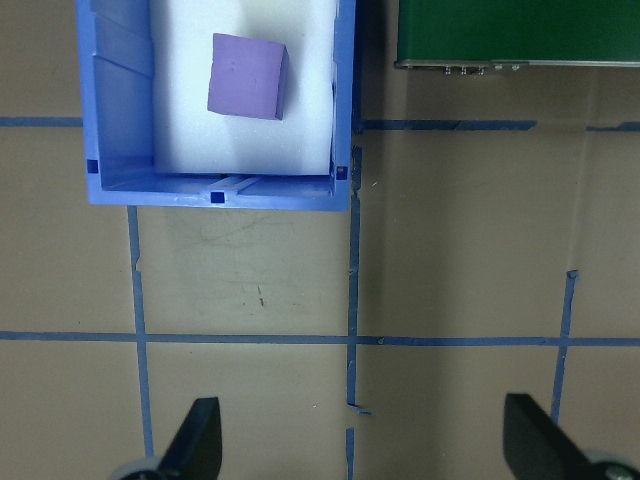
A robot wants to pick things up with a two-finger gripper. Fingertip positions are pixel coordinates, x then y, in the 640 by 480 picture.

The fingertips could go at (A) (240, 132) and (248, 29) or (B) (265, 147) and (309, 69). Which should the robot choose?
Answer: A

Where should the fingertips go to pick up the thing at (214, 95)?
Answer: [[206, 75], [294, 90]]

